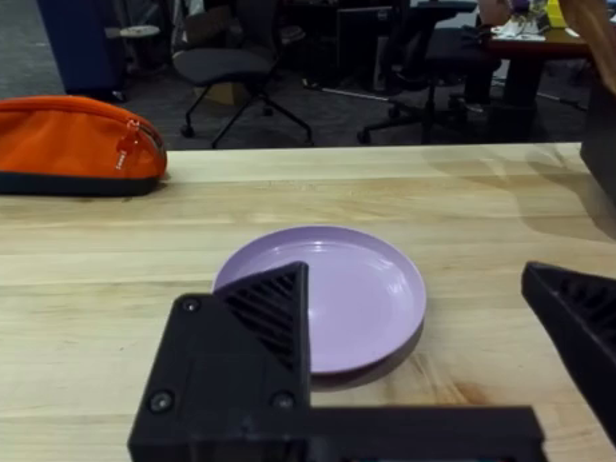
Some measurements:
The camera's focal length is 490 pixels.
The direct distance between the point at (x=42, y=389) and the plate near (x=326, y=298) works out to 23 centimetres.
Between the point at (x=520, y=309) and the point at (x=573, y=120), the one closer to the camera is the point at (x=520, y=309).
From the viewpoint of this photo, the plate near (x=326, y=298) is 42 centimetres away.
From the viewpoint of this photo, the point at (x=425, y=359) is 37 centimetres away.
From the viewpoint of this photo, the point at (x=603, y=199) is 55 centimetres away.
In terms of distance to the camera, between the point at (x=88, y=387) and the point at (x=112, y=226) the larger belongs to the point at (x=112, y=226).
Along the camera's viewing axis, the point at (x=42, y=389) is 36 centimetres out.
